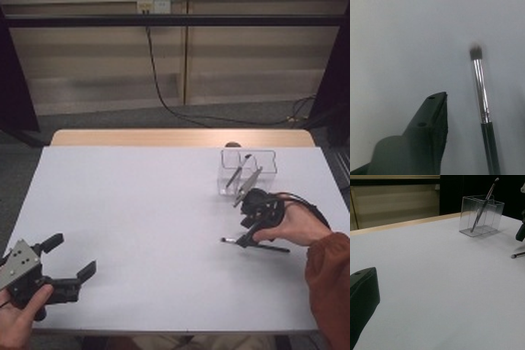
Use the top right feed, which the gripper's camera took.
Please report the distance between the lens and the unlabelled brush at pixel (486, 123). I'd say 5.0 inches.
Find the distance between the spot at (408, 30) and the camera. Around 5.8 inches.
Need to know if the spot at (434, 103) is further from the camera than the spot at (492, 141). no
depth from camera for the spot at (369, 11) Estimated at 6.1 inches.
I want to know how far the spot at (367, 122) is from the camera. It's about 5.9 inches away.
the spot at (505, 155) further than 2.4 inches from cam yes
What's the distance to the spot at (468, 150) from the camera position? Close to 5.2 inches.
